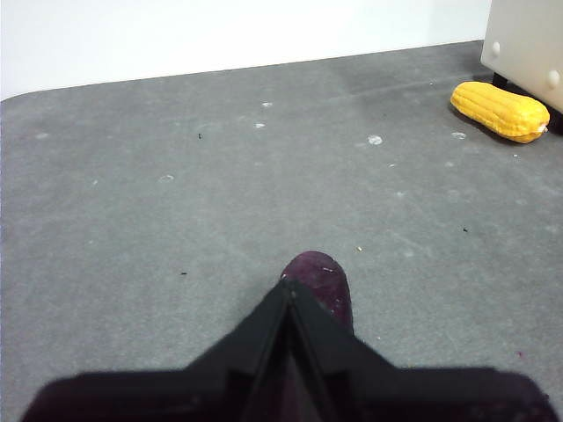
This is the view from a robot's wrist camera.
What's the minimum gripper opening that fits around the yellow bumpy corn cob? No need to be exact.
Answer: 5 cm
